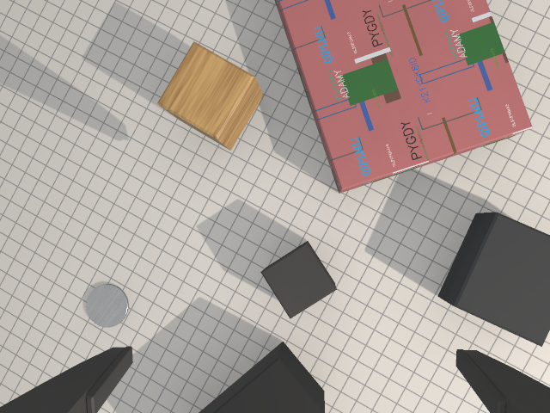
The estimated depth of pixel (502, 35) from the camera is 23.9 centimeters.
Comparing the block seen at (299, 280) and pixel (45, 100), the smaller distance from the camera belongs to the block seen at (299, 280).
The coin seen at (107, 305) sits 25.2 centimeters from the camera.
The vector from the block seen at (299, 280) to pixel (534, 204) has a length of 12.9 centimeters.
